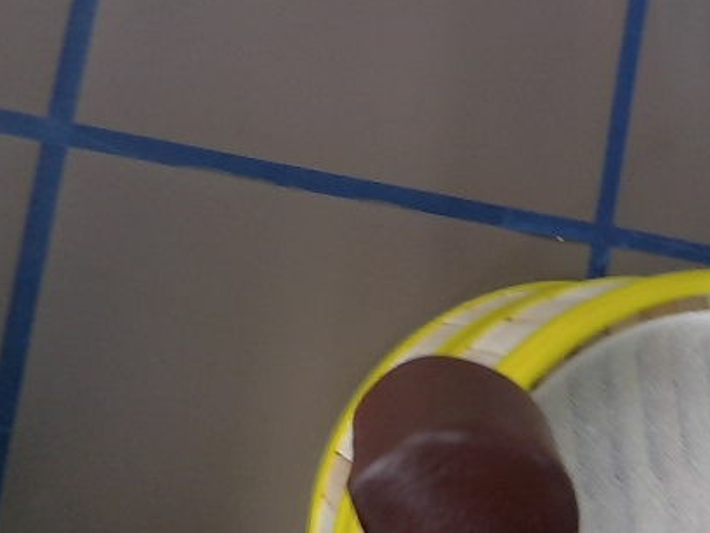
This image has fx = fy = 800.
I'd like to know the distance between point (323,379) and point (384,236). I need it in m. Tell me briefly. Point (323,379) and point (384,236) are 0.067 metres apart.
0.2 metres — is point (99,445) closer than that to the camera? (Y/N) N
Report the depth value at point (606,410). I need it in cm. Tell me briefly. Point (606,410) sits 27.0 centimetres from the camera.
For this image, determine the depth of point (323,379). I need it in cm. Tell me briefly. In this image, the depth of point (323,379) is roughly 34.3 centimetres.
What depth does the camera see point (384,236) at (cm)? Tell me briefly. The distance from the camera to point (384,236) is 35.2 centimetres.
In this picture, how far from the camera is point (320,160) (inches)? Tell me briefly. Seen from the camera, point (320,160) lies at a depth of 13.7 inches.
